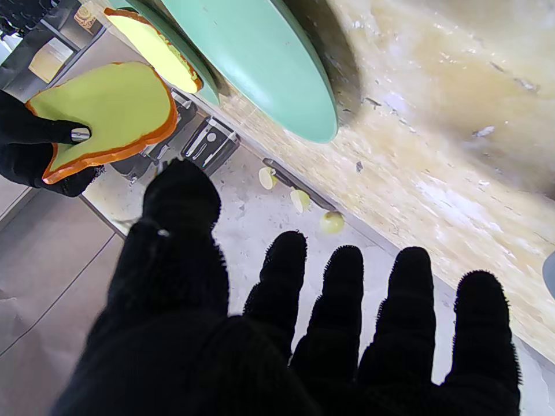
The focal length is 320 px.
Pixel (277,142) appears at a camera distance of 489 mm.
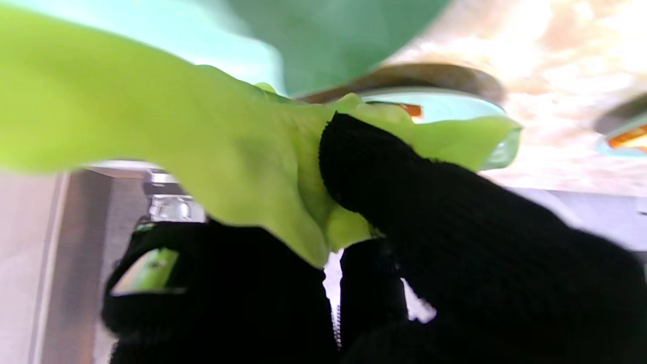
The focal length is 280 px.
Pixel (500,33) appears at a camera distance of 146 mm.
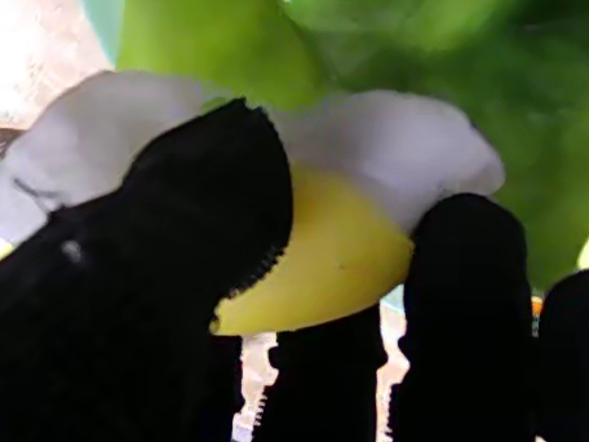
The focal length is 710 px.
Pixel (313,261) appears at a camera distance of 109 mm.
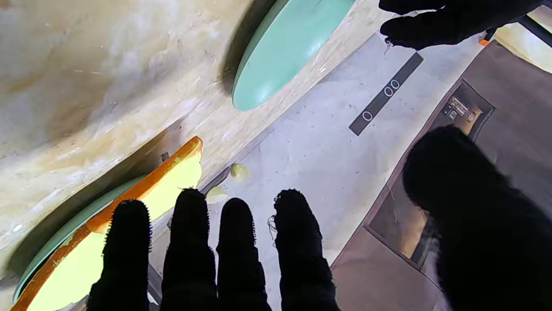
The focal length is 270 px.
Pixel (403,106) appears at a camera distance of 838 mm.
